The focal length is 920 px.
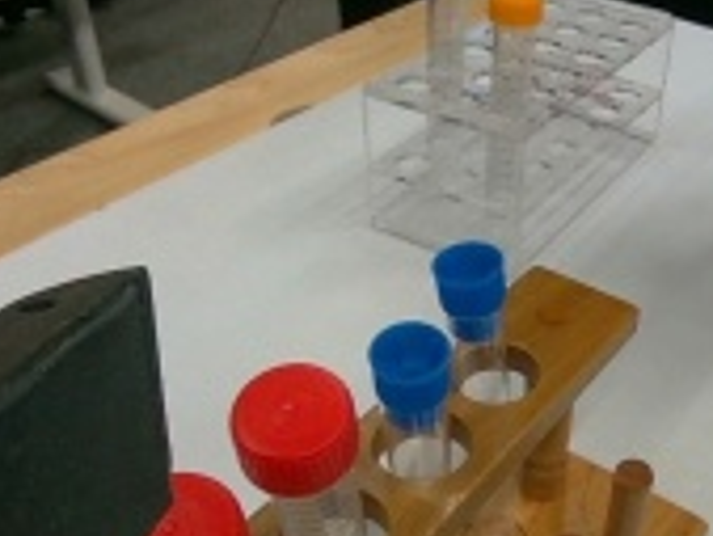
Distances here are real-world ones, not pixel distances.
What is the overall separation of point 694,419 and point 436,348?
0.178 m

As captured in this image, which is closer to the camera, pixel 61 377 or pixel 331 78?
pixel 61 377

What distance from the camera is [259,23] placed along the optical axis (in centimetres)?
232.4

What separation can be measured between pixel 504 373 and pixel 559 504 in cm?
7.9

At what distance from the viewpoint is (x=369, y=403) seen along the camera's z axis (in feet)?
1.135

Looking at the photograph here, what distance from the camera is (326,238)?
43.5 centimetres

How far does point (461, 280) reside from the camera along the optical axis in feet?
0.667

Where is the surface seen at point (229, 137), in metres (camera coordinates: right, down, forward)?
(-0.071, -0.077, 0.562)

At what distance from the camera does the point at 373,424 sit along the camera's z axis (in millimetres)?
220

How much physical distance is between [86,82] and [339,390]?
73.61 inches

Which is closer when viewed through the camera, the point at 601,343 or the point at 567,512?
the point at 601,343

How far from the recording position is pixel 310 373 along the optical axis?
16.4 centimetres

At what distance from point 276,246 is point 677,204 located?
0.639 ft

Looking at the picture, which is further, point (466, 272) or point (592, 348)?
point (592, 348)

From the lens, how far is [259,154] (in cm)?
50.2

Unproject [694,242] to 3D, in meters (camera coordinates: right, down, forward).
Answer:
(0.159, -0.012, 0.412)

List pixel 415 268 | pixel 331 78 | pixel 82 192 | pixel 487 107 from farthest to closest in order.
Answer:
1. pixel 331 78
2. pixel 82 192
3. pixel 415 268
4. pixel 487 107

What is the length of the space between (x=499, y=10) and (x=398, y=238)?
12.6 centimetres

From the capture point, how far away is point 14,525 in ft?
0.239

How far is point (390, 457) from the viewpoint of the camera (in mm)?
202

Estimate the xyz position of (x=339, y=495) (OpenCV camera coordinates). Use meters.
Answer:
(-0.002, 0.040, 0.165)

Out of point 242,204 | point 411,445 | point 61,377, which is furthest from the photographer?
point 242,204

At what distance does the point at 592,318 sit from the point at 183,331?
0.196 metres
